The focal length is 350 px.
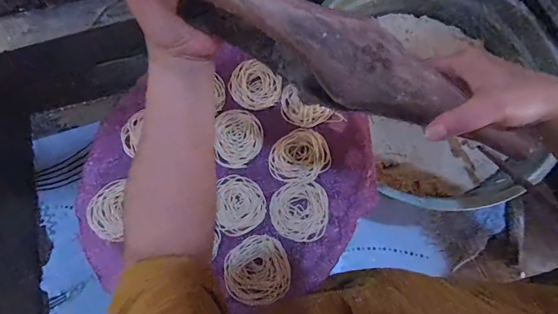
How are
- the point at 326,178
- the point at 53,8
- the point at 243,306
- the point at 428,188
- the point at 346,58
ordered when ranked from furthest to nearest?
the point at 53,8 → the point at 428,188 → the point at 326,178 → the point at 243,306 → the point at 346,58

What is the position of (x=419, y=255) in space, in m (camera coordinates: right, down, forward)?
(0.246, 0.173, 0.614)

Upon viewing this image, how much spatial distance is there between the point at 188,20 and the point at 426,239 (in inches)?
21.12

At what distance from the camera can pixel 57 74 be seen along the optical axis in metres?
0.645

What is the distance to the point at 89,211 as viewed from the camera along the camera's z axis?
427 mm

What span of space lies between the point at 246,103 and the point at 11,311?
1.569 feet

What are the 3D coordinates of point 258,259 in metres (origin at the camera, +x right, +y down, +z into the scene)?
(-0.024, 0.121, 0.412)

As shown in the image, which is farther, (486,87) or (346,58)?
(486,87)

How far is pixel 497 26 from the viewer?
0.606 metres

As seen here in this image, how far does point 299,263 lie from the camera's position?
0.407 m

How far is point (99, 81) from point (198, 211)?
1.687ft

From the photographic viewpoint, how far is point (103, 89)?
2.321 ft

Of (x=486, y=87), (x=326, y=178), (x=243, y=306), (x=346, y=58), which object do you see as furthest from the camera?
(x=326, y=178)

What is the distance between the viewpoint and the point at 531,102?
0.278m

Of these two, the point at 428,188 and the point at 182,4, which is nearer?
the point at 182,4

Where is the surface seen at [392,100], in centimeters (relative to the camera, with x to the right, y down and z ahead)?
(8.7, -4.4, 27.0)

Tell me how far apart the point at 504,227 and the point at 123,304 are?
61.5cm

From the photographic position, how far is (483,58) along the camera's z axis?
0.288 metres

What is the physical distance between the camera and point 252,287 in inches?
15.82

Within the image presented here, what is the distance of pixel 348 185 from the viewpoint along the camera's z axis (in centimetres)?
43.6

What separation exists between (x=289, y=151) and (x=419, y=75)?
0.694ft

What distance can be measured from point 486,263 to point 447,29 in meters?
0.422

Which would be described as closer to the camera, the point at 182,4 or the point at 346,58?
the point at 346,58
